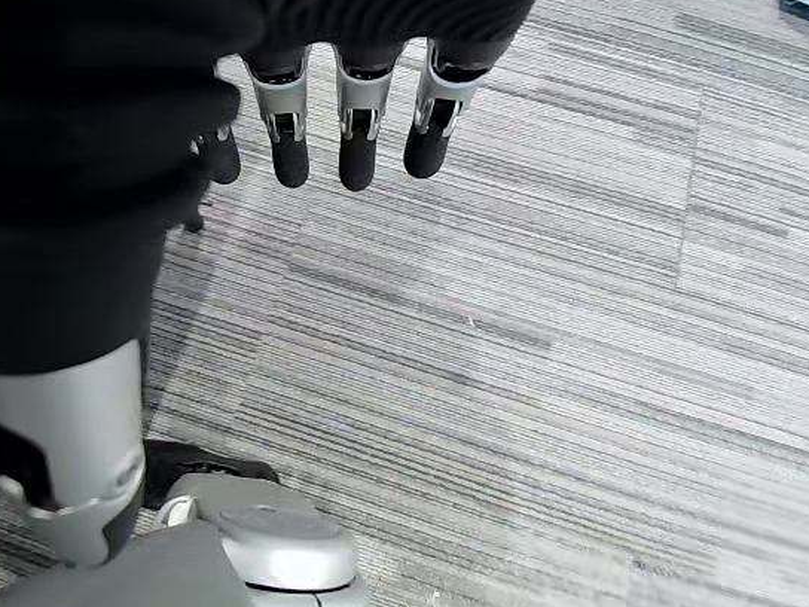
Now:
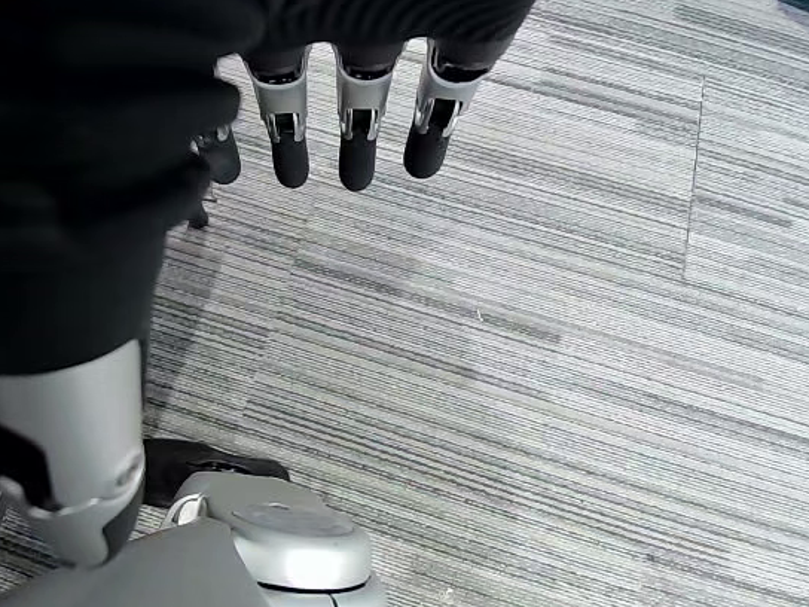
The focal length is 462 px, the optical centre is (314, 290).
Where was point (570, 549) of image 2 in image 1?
[557, 555]
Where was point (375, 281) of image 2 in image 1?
[368, 286]
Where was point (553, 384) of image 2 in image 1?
[544, 391]
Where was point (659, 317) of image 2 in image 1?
[652, 326]
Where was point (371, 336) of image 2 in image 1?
[363, 341]
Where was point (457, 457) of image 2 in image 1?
[446, 462]
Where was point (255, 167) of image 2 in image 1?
[251, 171]
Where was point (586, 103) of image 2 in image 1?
[583, 111]
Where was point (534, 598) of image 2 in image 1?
[521, 603]
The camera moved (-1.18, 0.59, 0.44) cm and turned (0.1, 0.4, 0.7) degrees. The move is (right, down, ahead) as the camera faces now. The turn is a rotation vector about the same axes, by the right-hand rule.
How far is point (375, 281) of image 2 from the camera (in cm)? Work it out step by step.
Same point in image 1: (368, 286)
Lens distortion: small
With the camera's turn undone = (368, 286) rotated by (-0.1, -0.4, -0.7) degrees = (365, 286)
Disparity in x = 365 - 375 = -10 px
Pixels from centre = 365 - 314 = 51 px
Depth = (focal length × move right - pixels from centre × move ahead) / disparity = (462 × (-1.18) - 51 × 0.44) / (-10) = (-545.16 - 22.44) / (-10) = -567.6 / (-10) = 56.8 cm
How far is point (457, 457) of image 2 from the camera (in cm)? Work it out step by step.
Same point in image 1: (446, 462)
Lens distortion: small
With the camera's turn undone = (446, 462) rotated by (-0.1, -0.4, -0.7) degrees = (445, 461)
Disparity in x = 445 - 457 = -12 px
Pixels from centre = 445 - 314 = 131 px
Depth = (focal length × move right - pixels from centre × move ahead) / disparity = (462 × (-1.18) - 131 × 0.44) / (-12) = (-545.16 - 57.64) / (-12) = -602.8 / (-12) = 50.2 cm
